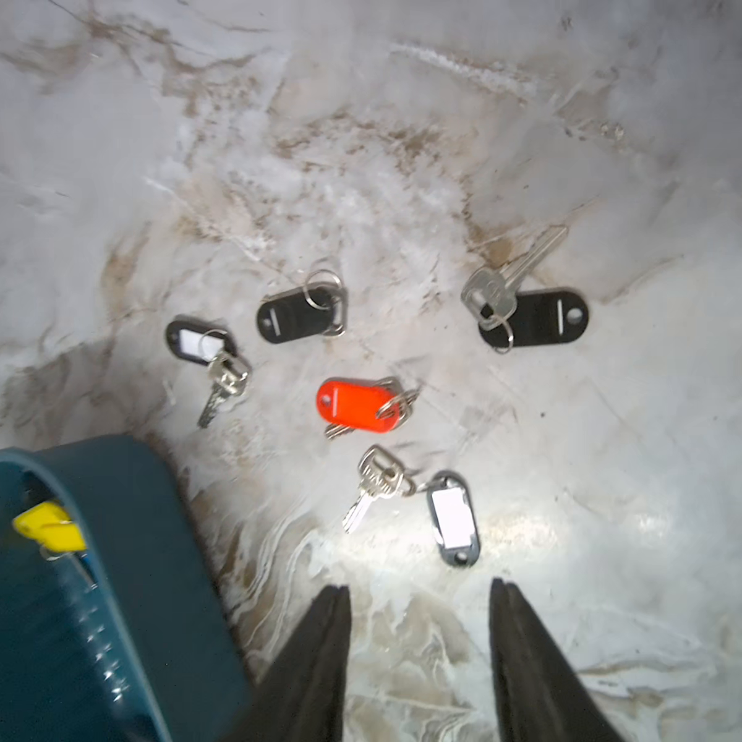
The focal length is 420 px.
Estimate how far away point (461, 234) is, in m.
0.19
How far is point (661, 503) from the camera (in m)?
0.19
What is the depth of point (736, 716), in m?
0.19
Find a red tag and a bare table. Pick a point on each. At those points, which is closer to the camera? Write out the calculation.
Red tag: pixel (357, 402), depth ≈ 22.0 cm
Bare table: pixel (672, 449), depth ≈ 18.3 cm
Comparison: 18.3 < 22.0
Closer: bare table
